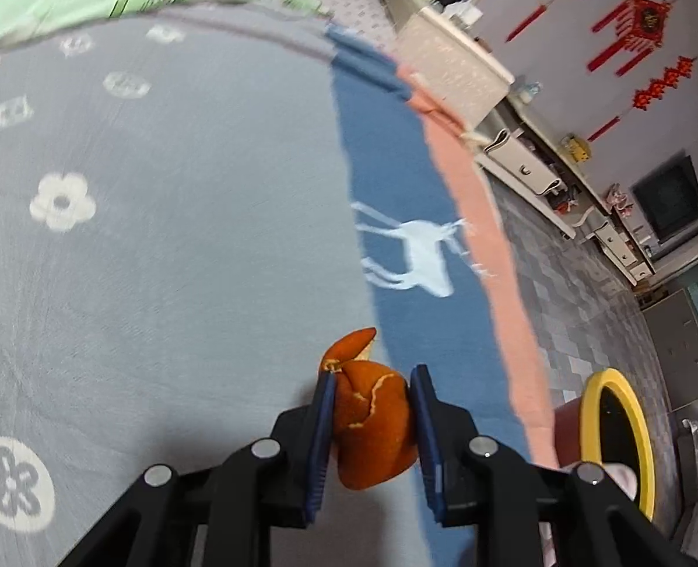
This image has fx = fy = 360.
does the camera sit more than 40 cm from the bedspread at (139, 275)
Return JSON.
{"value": false}
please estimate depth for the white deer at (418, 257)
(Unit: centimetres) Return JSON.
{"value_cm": 29.3}
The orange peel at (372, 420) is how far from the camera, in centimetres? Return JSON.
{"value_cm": 10.2}
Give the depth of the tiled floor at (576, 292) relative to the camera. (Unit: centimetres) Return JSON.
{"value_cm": 207.8}
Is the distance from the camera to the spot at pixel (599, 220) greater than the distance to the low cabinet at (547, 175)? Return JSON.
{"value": true}
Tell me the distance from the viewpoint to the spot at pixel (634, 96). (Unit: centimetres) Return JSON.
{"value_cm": 193.7}
